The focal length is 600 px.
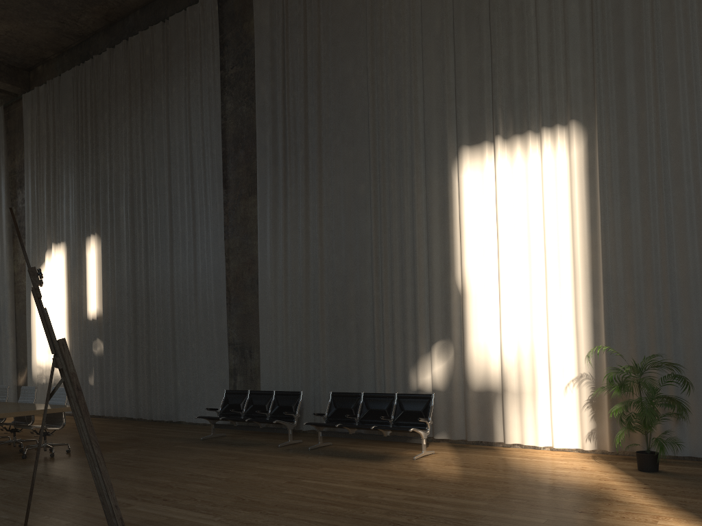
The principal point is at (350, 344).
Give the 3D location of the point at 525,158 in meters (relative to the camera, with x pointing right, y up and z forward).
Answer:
(2.43, 2.59, 8.40)

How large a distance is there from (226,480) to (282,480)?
2.18 ft

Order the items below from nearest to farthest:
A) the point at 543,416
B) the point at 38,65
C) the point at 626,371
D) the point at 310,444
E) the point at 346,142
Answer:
the point at 626,371
the point at 543,416
the point at 310,444
the point at 346,142
the point at 38,65

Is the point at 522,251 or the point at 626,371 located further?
the point at 522,251

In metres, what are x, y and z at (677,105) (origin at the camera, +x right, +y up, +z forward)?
(3.96, 2.89, 7.30)

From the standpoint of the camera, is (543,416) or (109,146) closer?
(543,416)

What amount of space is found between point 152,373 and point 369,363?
5.63 m

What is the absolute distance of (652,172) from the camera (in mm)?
7455

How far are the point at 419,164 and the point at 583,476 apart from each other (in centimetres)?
527

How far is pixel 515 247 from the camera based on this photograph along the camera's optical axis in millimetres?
8489

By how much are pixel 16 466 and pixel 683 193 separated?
30.6 feet

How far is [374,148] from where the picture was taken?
9.82 metres

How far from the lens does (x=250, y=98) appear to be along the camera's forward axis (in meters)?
11.7

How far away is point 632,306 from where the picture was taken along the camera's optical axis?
758 centimetres

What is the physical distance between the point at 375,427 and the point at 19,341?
42.7 feet

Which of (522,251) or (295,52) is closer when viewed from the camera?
(522,251)

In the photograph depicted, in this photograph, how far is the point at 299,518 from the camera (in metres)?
5.29

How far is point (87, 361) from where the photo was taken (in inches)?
579

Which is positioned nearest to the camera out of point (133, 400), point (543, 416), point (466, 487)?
point (466, 487)

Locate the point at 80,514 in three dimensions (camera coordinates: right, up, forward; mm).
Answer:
(-2530, -1588, 5636)

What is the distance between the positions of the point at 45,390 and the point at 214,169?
799 cm

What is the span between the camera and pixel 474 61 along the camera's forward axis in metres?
8.82

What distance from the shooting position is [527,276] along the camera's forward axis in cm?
840
